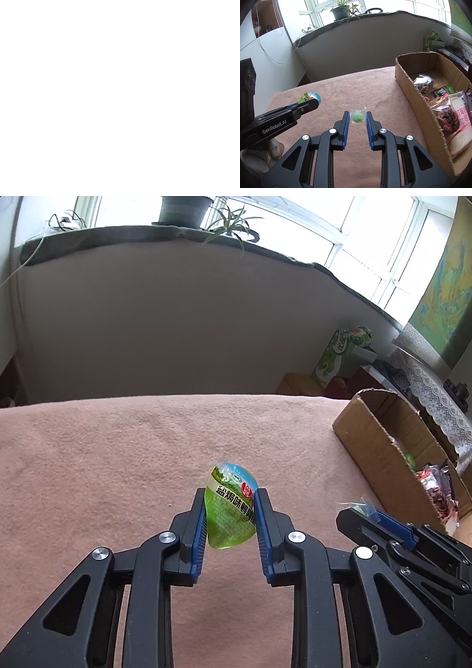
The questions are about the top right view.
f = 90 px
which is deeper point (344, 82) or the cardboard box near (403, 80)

point (344, 82)

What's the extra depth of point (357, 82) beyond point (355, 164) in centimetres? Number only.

13.6

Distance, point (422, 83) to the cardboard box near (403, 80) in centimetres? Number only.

4.4

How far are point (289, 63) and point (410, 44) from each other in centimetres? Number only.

98.6

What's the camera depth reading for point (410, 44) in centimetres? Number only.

56.7

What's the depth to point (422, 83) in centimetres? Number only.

14.6

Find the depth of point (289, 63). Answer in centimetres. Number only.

52.4

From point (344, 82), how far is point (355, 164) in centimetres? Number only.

21.3

